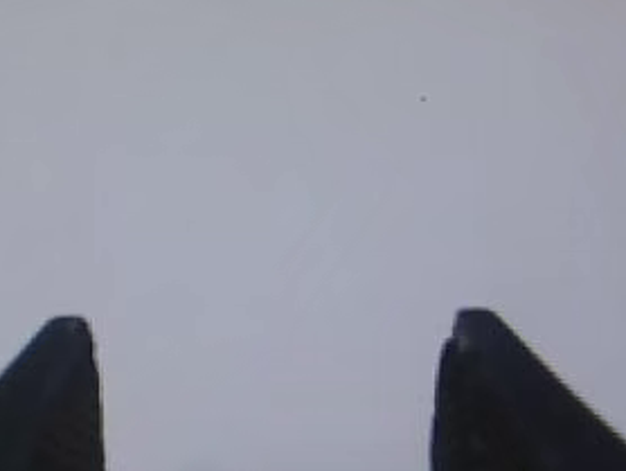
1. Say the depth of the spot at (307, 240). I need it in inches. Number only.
15
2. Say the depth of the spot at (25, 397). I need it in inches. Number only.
4
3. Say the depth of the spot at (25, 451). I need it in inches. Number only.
4
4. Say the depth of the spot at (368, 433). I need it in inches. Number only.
14
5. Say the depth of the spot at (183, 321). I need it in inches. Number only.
14
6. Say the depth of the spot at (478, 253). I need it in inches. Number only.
15
